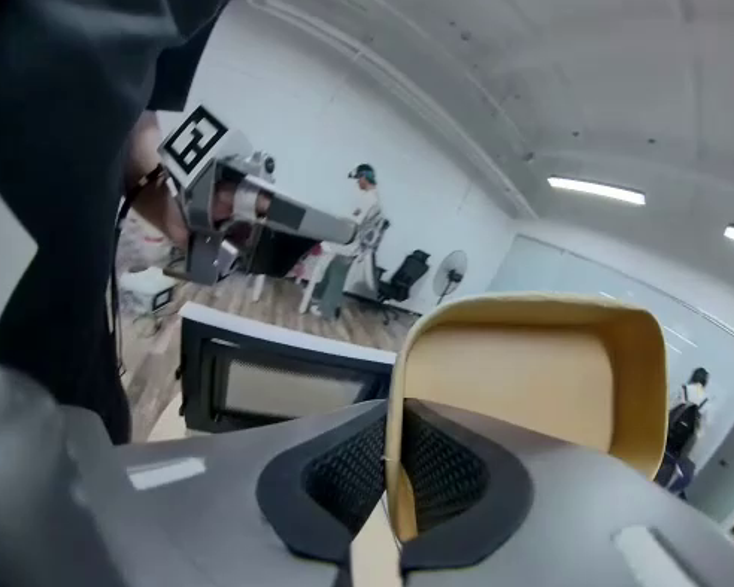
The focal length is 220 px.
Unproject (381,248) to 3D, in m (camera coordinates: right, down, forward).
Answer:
(0.209, -0.704, 3.424)

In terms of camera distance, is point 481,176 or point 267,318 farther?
point 481,176

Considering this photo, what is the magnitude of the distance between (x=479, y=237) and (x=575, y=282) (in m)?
1.872

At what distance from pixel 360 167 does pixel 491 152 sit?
7.377 feet

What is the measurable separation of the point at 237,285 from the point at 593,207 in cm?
549.3

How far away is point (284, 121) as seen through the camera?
240.8cm

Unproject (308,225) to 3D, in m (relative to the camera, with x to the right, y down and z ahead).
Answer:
(-0.054, -0.060, 0.198)

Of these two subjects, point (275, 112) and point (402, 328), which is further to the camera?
point (402, 328)

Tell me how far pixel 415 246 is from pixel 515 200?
200.8cm

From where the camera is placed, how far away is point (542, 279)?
126.15 inches

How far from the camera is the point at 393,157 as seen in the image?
289.5 centimetres

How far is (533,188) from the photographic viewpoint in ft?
11.225

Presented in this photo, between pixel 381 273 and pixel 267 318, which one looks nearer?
pixel 267 318

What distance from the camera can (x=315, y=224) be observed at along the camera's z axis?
20.1 cm

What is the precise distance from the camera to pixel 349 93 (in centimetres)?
240.3

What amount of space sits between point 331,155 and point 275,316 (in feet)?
7.011

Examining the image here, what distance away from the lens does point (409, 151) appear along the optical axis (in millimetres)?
2899

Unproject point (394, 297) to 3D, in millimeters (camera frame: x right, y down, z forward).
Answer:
(414, 56, 3373)

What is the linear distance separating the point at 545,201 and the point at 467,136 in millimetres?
2424

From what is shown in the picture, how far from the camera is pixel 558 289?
291.3cm

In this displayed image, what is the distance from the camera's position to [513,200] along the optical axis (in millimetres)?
3245
